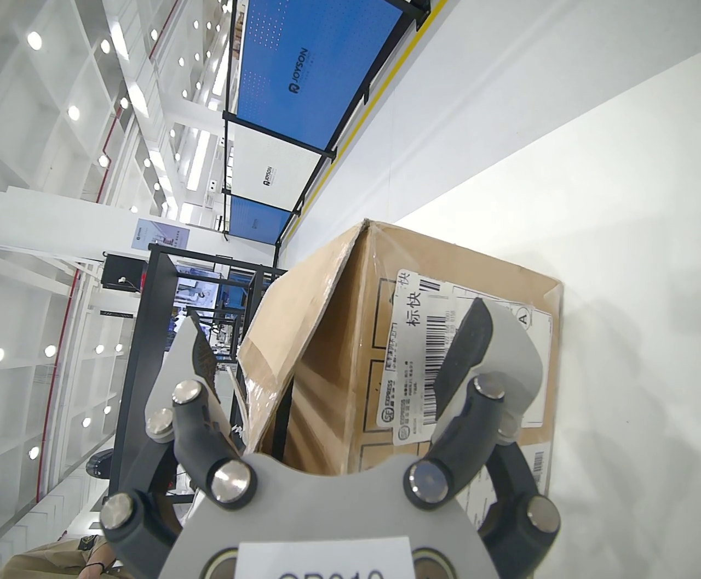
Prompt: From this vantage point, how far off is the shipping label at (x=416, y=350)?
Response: I'd say 13 centimetres.

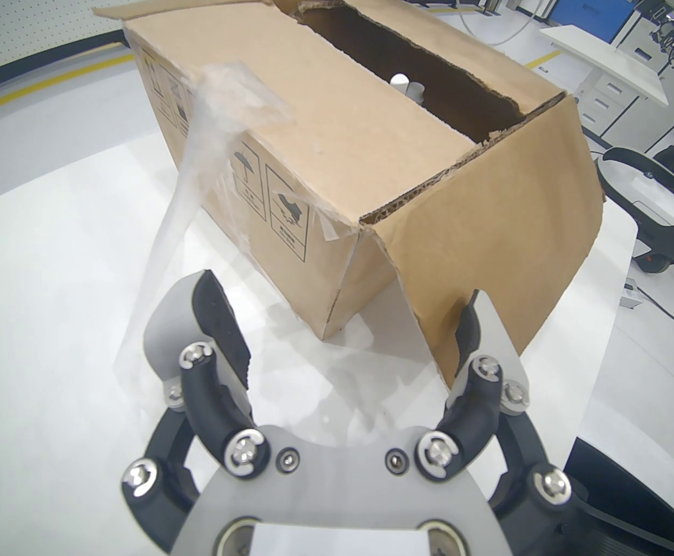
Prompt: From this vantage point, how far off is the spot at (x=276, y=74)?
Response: I'd say 15 centimetres.

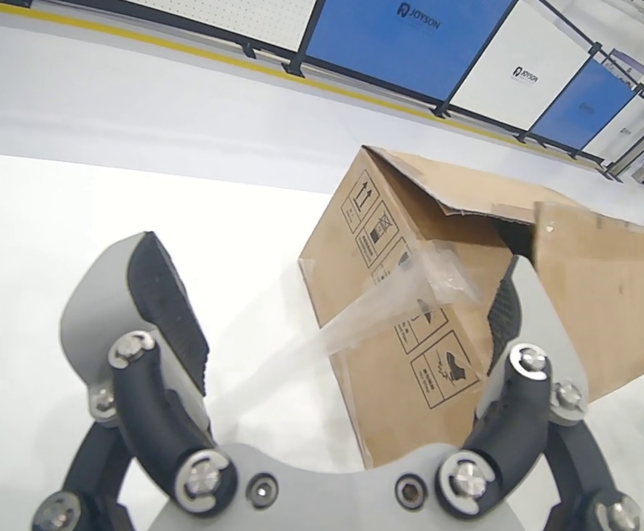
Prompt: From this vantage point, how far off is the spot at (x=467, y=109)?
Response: I'd say 313 centimetres.

